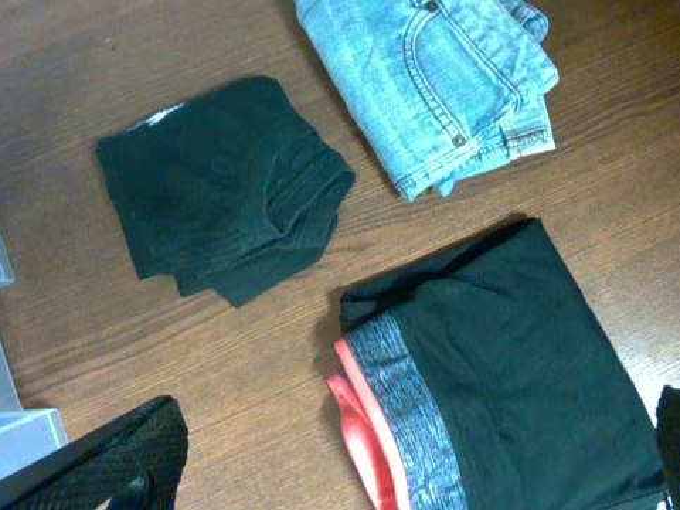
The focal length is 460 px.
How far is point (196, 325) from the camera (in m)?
0.350
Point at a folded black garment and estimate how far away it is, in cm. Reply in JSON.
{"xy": [223, 179], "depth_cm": 33.8}
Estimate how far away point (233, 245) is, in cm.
33.0
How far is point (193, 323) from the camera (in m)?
0.350
